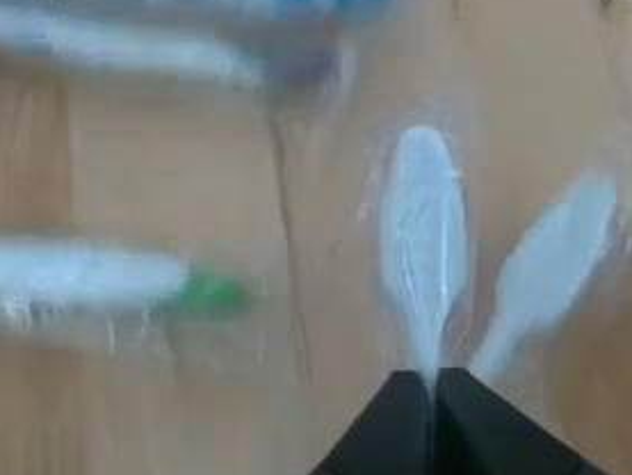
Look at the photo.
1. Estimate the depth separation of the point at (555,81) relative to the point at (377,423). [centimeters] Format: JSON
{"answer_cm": 7.0}
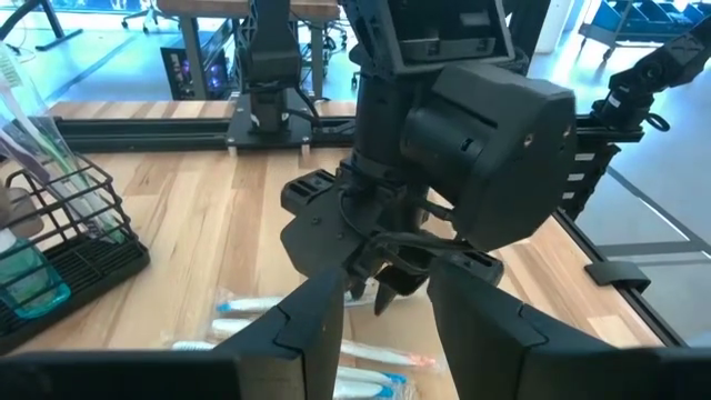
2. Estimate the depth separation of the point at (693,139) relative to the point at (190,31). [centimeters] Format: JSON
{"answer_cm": 104.7}
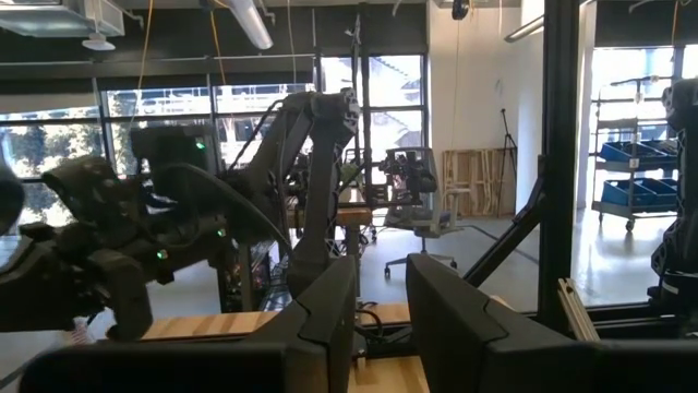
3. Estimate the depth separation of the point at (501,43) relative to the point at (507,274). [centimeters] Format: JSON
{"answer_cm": 113.9}
